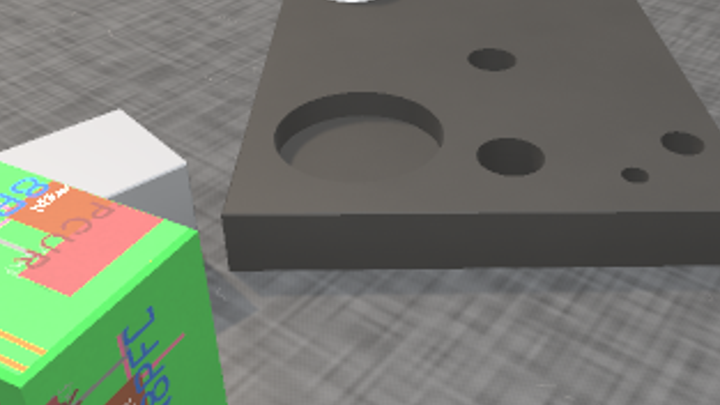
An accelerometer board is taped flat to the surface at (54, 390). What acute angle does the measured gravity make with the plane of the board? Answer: 0°
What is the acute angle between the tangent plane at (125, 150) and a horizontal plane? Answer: 0°
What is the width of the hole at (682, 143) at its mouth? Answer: 1.4 cm
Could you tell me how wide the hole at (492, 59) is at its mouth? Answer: 1.8 cm
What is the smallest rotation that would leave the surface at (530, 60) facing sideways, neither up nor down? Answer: 90°
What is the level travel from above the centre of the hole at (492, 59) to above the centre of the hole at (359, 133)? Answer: 6.9 cm
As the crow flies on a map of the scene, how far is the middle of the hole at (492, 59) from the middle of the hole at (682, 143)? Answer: 7.9 cm
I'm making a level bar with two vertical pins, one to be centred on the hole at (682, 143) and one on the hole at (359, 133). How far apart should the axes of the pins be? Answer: 10.2 cm
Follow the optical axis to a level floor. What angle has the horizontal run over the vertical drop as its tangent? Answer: 53°
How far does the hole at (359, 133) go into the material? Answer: 0.9 cm
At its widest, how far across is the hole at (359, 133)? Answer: 5.3 cm
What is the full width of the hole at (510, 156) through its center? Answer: 2.1 cm
